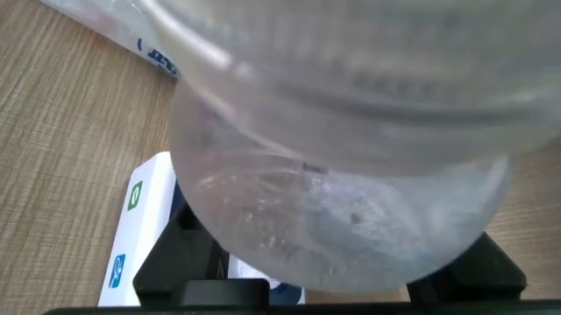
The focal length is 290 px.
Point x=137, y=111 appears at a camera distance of 24 centimetres.
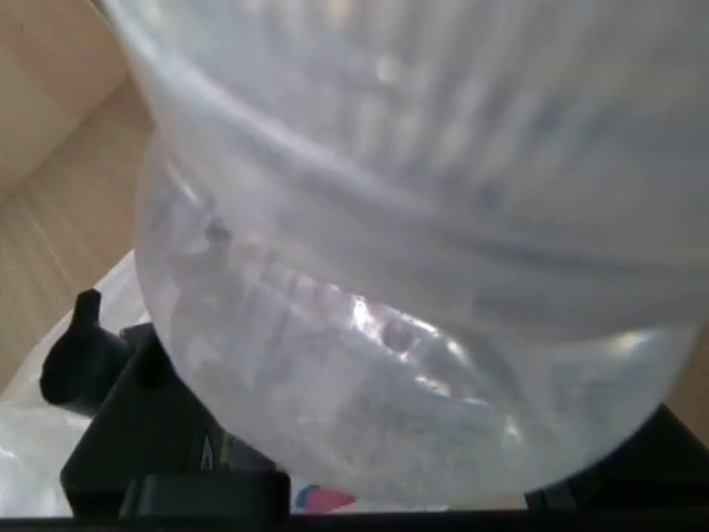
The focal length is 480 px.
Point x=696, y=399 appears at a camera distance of 22 centimetres.
